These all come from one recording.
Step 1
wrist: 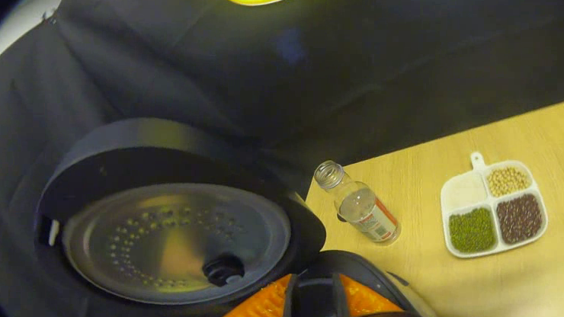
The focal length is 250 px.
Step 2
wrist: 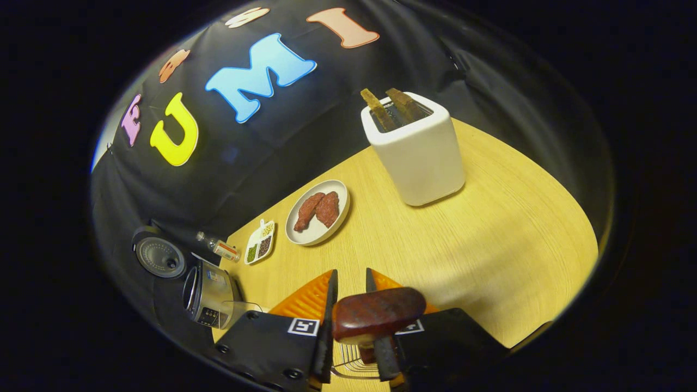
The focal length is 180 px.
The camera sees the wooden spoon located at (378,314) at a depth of 6.1 centimeters.
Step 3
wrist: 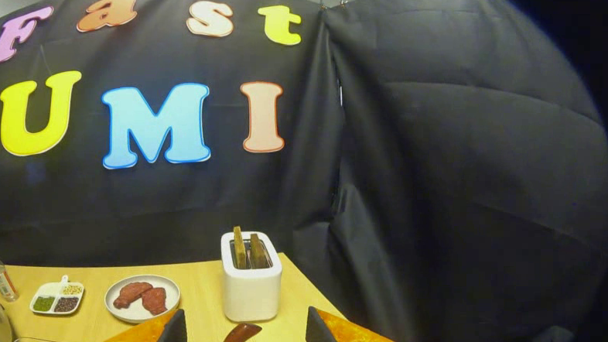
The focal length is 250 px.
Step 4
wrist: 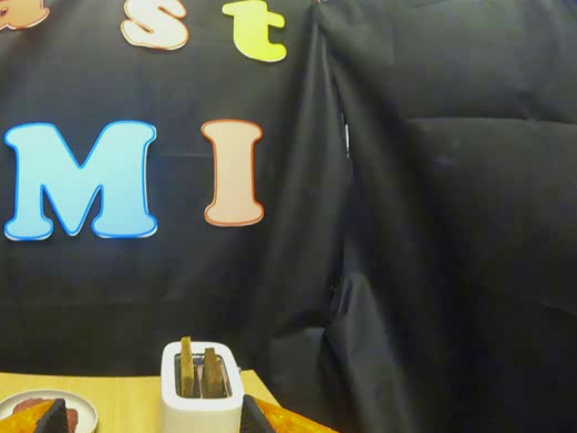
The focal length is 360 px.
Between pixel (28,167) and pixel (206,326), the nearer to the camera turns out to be pixel (28,167).
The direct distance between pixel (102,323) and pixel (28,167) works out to 46.9 centimeters.
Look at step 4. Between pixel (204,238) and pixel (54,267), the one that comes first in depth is pixel (54,267).
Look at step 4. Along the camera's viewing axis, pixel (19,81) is 62.3 centimeters out.
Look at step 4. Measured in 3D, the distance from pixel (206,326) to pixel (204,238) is 26.6 centimeters.
